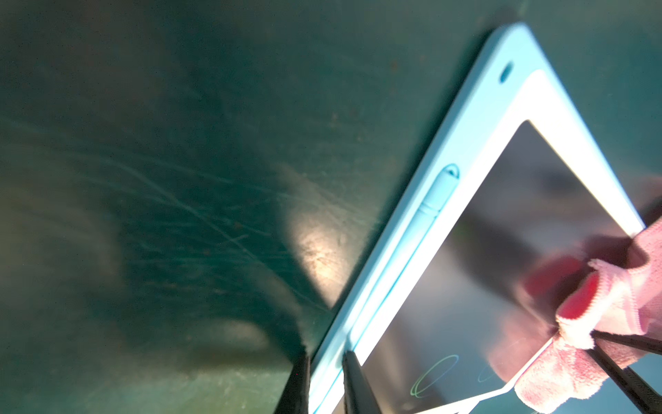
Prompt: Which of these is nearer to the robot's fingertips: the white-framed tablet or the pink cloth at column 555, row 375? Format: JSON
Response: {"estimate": "white-framed tablet"}

